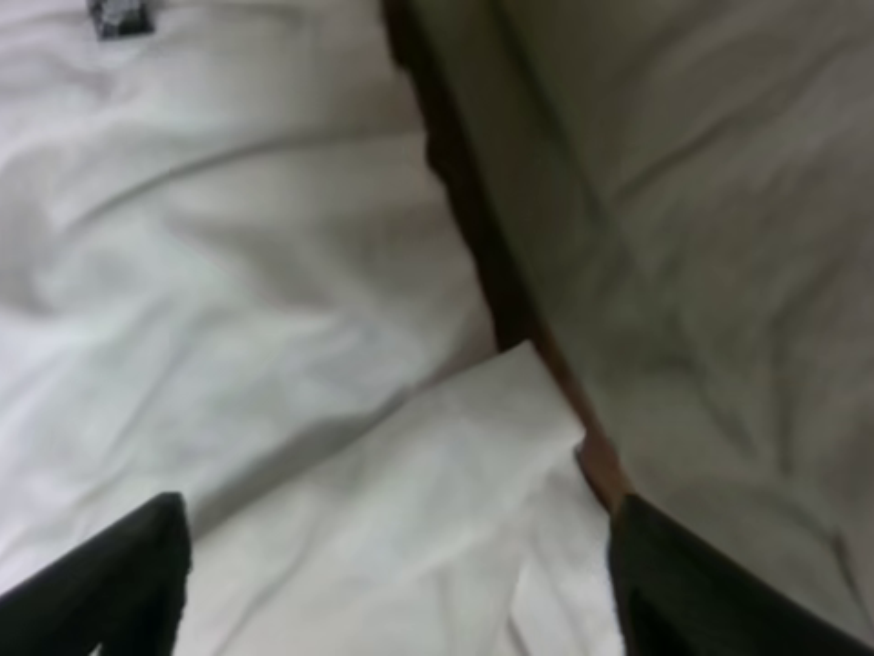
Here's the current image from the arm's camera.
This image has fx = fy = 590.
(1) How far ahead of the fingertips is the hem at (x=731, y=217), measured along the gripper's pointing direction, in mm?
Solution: 85 mm
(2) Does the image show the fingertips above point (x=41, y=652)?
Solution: Yes
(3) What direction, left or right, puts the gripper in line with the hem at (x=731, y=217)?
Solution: Right
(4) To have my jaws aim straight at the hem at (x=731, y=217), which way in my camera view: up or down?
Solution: Up
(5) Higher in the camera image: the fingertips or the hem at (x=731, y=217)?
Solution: The hem at (x=731, y=217)
